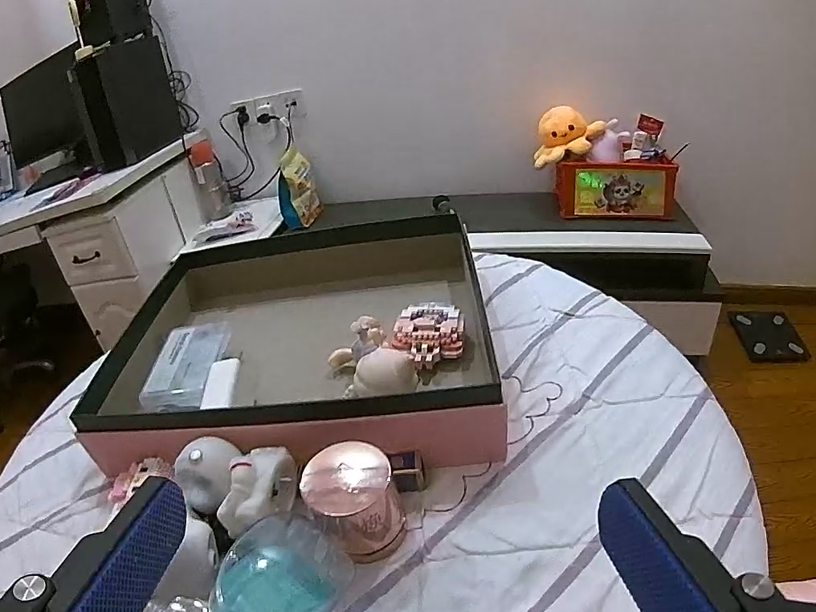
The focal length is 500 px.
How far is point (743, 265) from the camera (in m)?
1.356
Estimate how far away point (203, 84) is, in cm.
134.7
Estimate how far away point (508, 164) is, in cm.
135.6
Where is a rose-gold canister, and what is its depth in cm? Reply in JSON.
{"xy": [347, 486], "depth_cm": 22.4}
